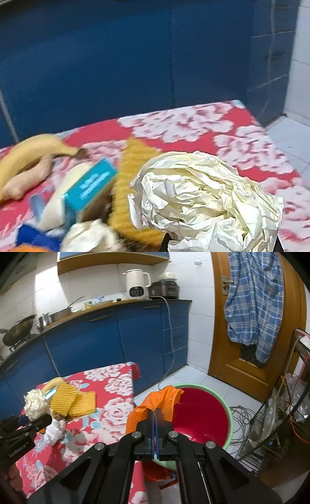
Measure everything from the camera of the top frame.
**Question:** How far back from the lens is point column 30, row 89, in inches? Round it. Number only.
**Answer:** 22

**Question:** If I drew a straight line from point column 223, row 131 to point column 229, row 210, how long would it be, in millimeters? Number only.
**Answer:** 306

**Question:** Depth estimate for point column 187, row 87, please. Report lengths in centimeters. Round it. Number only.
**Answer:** 85

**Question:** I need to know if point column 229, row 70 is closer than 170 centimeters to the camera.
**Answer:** Yes.

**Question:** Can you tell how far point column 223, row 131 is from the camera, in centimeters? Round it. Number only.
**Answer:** 38

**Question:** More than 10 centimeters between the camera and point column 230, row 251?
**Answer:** No.

